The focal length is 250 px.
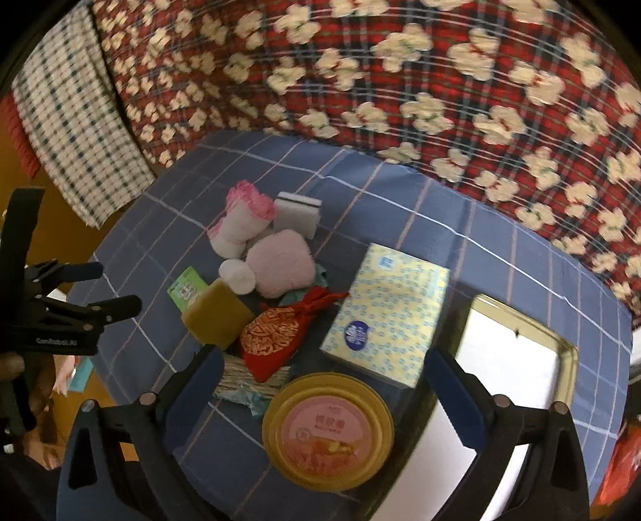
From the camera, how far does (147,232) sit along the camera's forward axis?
37.8 centimetres

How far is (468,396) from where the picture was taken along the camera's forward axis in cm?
6.7

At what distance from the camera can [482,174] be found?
1.062 ft

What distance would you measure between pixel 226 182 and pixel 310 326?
0.321 m

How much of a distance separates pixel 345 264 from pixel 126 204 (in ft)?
3.536

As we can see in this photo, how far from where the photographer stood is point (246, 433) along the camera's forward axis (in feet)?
0.718

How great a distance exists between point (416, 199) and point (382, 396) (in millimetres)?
297

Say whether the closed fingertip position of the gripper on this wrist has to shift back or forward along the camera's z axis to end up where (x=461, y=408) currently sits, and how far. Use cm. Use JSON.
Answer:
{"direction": "back", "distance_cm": 6.0}

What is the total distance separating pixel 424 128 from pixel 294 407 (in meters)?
0.405

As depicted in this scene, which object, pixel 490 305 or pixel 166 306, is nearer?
pixel 490 305

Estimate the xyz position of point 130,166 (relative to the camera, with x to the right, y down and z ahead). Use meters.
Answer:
(-0.795, -0.444, 0.706)

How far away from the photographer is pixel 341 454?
16.7 centimetres

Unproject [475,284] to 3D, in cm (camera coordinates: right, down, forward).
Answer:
(20.8, 1.4, 29.1)

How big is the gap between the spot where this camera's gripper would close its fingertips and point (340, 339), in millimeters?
95

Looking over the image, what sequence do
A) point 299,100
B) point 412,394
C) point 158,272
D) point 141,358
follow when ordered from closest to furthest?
point 412,394, point 141,358, point 158,272, point 299,100

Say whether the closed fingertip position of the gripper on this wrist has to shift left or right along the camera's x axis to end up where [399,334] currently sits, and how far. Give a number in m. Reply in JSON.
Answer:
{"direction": "right", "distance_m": 0.069}

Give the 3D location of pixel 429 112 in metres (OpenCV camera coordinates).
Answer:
(0.156, -0.238, 0.279)

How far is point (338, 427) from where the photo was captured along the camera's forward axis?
180 millimetres

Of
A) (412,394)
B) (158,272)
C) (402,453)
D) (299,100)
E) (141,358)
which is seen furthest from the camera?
(299,100)

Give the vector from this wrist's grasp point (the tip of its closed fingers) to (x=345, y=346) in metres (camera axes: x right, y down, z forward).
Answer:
(0.019, 0.029, 0.086)

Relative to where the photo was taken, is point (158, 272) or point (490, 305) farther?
point (158, 272)

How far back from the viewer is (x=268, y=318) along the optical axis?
0.812 feet

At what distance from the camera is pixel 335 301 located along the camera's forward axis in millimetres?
258

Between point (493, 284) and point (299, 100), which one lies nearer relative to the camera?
point (493, 284)

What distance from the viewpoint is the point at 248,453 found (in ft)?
0.679

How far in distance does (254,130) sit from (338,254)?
419mm

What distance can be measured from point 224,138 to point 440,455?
731mm
